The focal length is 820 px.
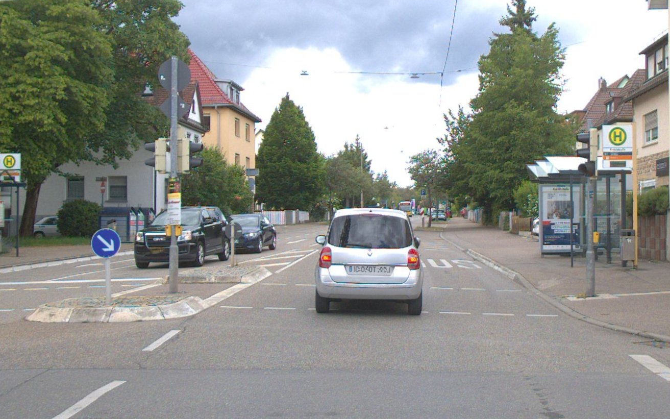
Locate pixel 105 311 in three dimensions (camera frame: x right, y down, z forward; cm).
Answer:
(-320, 136, 1182)

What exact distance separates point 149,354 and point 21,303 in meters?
6.71

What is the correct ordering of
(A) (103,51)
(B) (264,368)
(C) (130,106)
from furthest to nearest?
(C) (130,106), (A) (103,51), (B) (264,368)

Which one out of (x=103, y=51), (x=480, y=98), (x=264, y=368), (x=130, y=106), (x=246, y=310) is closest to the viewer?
(x=264, y=368)

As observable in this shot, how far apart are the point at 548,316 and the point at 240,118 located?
191ft

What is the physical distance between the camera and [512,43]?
60.5 metres

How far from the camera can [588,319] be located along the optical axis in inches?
481

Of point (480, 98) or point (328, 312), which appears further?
point (480, 98)

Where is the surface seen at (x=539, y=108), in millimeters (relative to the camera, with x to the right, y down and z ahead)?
(15333, -7224, 61080)

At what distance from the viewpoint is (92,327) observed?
11.3 meters

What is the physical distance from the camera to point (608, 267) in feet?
65.9

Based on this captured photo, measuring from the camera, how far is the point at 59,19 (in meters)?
34.7

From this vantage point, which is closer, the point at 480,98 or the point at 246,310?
the point at 246,310

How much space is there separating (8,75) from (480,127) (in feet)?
116

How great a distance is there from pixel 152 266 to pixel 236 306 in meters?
11.9

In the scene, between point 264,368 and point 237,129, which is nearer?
point 264,368

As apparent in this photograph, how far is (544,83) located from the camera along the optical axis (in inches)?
2145

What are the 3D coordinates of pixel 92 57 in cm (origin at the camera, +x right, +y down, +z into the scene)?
(-1099, -657, 3825)

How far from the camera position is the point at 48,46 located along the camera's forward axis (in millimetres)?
32529

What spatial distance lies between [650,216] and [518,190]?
3176 cm

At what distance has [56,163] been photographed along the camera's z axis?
40.9m

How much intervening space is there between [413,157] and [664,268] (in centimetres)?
4128

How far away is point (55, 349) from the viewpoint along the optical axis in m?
9.39
